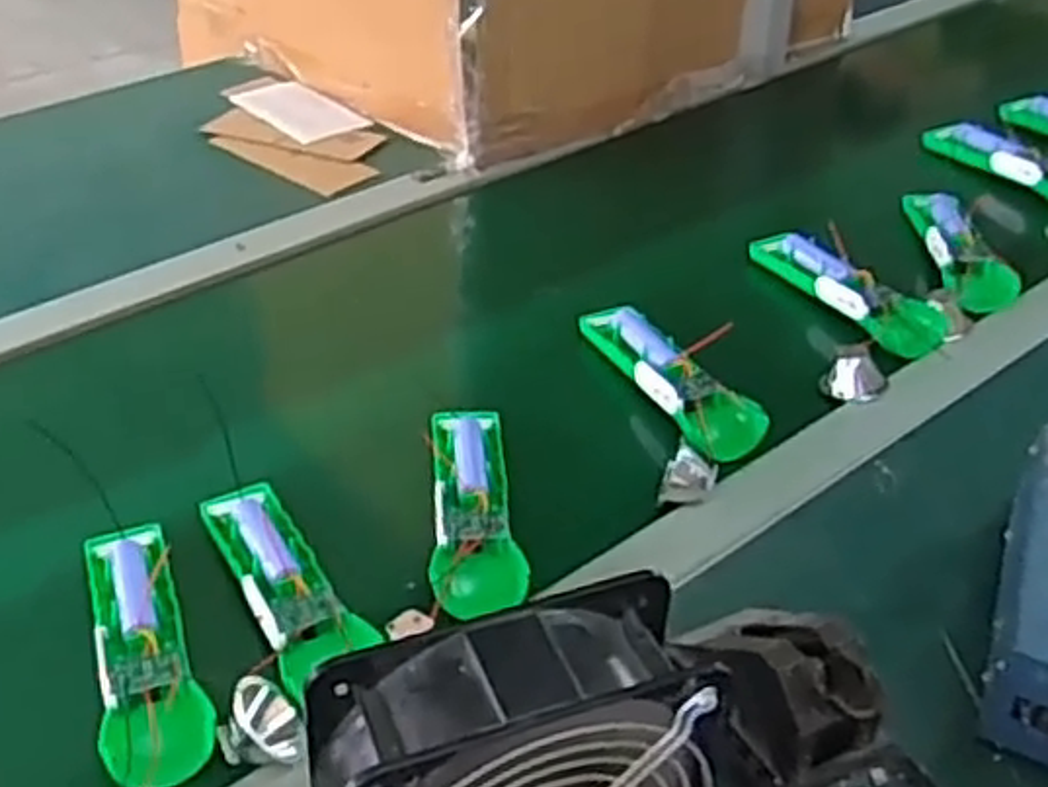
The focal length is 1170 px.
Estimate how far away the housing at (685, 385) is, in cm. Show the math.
Opposite edges: (583, 316), (757, 451)
True span ≈ 14.8 cm
Span in pixels = √((757 − 583)² + (451 − 316)²) = 220 px
Depth = focal length × true span / span in pixels = 1170 × 14.8 / 220 = 78.7 cm
